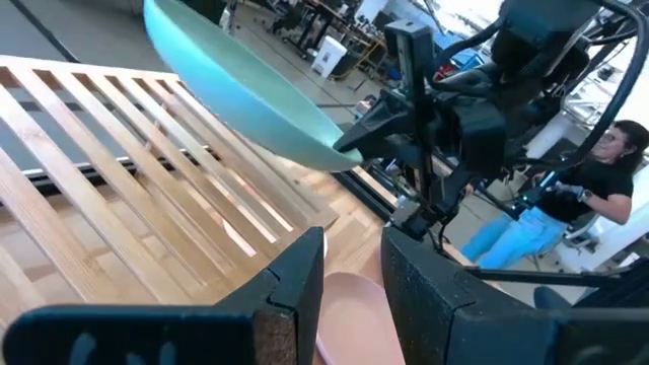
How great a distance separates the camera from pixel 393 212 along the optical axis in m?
0.84

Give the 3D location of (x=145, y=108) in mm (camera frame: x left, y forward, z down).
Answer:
(167, 302, -71)

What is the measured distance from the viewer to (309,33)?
18.475 ft

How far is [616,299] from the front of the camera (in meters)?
0.63

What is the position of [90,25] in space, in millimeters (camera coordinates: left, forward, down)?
(1885, 2597, -1277)

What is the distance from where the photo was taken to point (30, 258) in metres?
0.31

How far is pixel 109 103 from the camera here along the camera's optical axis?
0.29m

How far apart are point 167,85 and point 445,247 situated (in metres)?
0.77

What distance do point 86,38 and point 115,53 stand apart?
0.21 metres

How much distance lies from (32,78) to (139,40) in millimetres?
3254

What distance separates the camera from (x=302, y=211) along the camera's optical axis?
0.32 meters

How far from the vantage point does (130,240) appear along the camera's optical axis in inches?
7.46

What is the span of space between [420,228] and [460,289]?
75.7 cm

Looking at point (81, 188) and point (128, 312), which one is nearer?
point (128, 312)

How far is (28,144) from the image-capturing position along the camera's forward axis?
20.4cm

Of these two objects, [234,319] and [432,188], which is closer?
[234,319]

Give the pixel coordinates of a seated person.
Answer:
(568,204)

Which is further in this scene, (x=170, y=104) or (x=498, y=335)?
(x=170, y=104)
